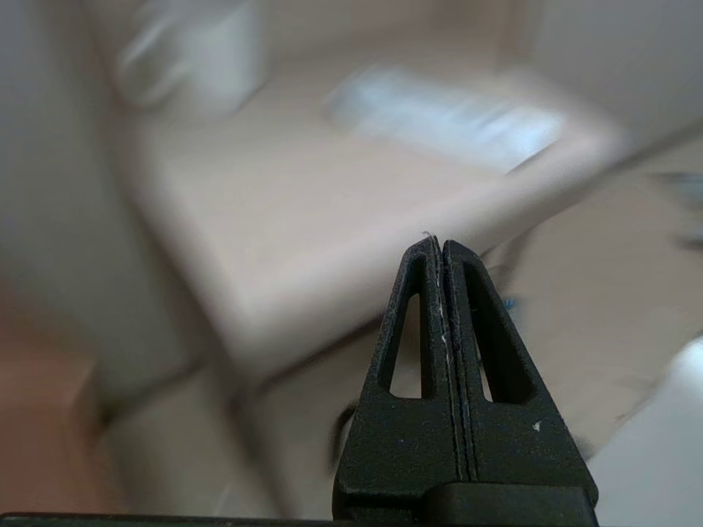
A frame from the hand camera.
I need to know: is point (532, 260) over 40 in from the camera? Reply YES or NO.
YES
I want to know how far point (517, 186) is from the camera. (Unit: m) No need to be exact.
Maybe 0.45 m.
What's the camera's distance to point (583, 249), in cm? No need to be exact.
Close to 134 cm.
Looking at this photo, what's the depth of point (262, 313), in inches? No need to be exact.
15 in or so.
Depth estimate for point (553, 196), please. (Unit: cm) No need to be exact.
Roughly 48 cm.
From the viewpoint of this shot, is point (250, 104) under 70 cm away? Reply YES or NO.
YES
